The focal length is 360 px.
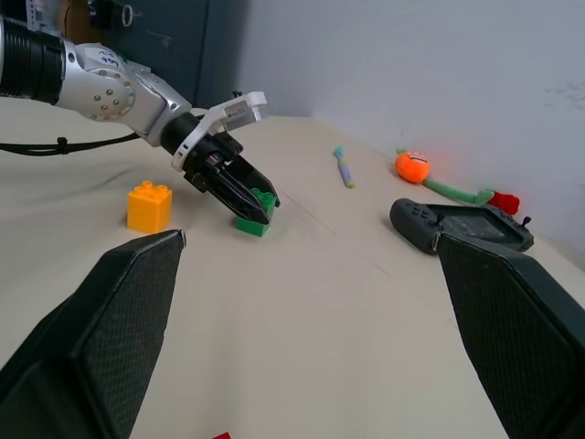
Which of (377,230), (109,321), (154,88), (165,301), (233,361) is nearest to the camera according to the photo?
(109,321)

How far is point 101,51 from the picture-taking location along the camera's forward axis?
1.050 feet

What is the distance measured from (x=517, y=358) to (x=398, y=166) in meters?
0.71

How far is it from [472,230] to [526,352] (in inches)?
19.02

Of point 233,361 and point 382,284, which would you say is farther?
point 382,284

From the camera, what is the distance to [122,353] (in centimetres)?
6.4

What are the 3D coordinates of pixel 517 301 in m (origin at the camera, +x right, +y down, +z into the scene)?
(0.042, 0.016, 0.066)

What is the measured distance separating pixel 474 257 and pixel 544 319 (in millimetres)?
22

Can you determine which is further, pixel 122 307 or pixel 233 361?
pixel 233 361

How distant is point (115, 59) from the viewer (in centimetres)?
32.7

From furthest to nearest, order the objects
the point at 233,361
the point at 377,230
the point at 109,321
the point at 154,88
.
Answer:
the point at 377,230
the point at 154,88
the point at 233,361
the point at 109,321

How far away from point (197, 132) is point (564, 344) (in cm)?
34.3

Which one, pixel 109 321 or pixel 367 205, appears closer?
pixel 109 321

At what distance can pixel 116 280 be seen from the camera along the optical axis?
65 millimetres

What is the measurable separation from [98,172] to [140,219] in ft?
0.43

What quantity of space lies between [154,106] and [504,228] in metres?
0.52

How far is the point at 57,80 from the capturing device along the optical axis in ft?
0.96

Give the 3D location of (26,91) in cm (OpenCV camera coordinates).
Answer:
(-20.9, -9.9, 28.5)

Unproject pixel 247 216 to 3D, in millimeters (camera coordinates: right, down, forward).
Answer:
(-43, -1, 373)

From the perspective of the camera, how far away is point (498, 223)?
56.5cm

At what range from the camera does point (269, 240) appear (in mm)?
385

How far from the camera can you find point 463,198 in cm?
69.3

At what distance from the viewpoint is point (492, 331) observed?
0.241ft
